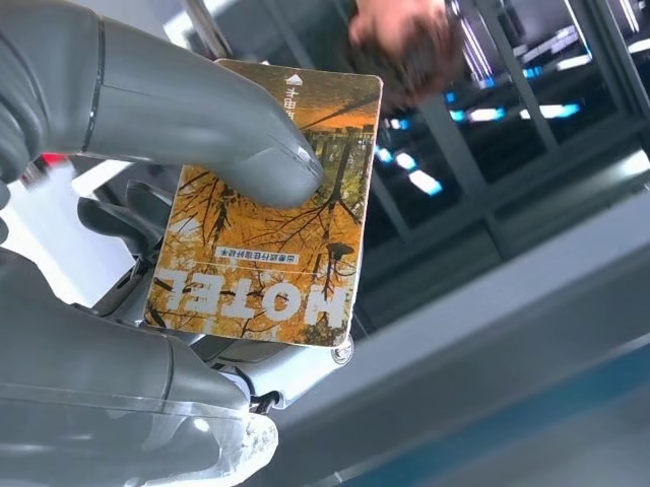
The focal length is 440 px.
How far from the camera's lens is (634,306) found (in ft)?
8.39

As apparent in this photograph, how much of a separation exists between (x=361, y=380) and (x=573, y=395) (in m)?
1.71

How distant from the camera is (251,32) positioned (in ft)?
9.82

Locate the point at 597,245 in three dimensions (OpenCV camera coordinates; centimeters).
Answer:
(172.9, 1.0, 283.5)

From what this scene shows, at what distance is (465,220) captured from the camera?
3096mm

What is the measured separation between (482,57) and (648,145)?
1196 mm

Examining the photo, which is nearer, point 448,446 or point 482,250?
point 448,446

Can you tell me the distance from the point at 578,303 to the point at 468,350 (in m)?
0.72

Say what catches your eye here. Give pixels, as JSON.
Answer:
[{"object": "room key", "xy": [273, 237]}]

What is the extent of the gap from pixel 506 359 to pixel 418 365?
570mm

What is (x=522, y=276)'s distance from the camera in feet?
9.53

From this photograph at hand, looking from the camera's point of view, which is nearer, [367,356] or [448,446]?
[448,446]

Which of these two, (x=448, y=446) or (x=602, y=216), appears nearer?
(x=448, y=446)

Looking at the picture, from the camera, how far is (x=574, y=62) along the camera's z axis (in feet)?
9.41

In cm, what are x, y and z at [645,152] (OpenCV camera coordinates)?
(207.7, -59.0, 291.1)

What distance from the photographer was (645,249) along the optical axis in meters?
2.79

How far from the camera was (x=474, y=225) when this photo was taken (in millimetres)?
3098

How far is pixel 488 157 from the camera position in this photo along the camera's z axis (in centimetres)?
305.5
